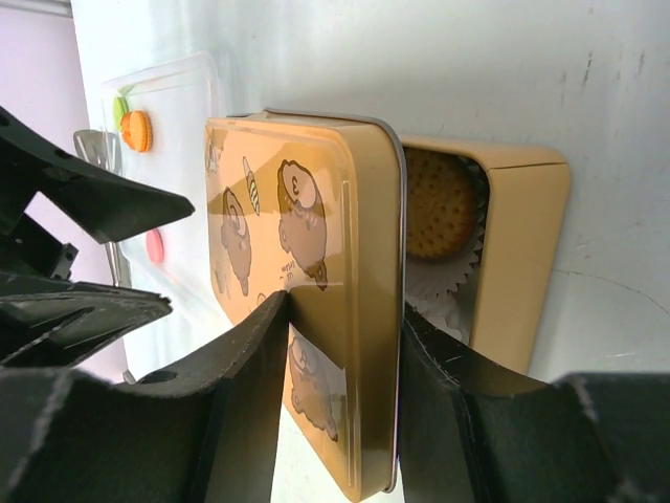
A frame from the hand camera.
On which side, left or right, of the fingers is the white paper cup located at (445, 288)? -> Right.
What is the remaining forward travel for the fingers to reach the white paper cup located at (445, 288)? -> ~0.8 cm.
